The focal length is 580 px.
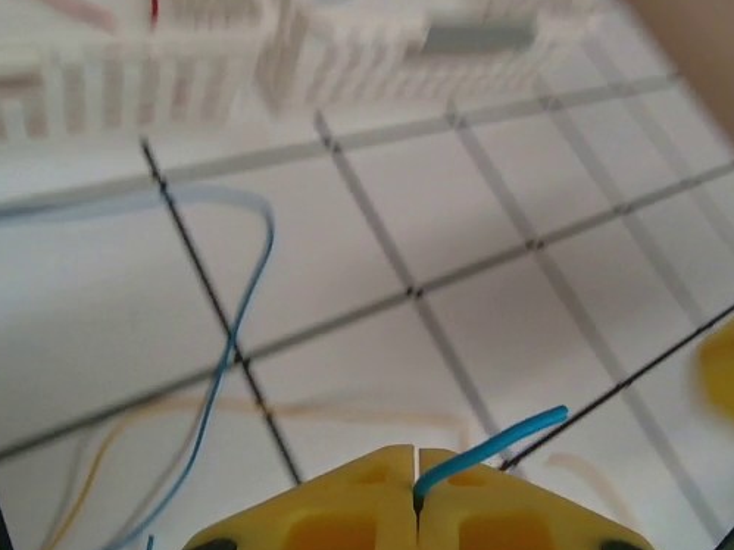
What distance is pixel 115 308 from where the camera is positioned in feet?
0.836

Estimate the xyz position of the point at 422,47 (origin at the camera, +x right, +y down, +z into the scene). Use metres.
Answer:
(0.030, -0.120, 0.305)

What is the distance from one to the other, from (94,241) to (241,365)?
3.35 inches

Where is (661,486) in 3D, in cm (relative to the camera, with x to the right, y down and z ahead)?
(16.5, 11.8, 31.5)

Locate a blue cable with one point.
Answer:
(508, 434)

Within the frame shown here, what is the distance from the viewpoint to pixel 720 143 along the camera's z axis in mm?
512

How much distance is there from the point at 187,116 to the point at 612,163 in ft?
1.028

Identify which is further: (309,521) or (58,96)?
(58,96)

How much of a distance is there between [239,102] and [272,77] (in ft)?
0.085

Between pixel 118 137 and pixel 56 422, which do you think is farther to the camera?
pixel 118 137

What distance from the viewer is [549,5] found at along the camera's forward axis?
0.391m

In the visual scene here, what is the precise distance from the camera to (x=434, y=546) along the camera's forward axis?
0.210ft

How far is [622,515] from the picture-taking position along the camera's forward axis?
0.977 ft

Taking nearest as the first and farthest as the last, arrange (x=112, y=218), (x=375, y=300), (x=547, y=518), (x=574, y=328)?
(x=547, y=518) → (x=112, y=218) → (x=375, y=300) → (x=574, y=328)

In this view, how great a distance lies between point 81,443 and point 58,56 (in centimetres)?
14.3

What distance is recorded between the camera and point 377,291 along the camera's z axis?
30.6cm

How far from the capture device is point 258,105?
33.2 centimetres

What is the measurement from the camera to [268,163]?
318 millimetres
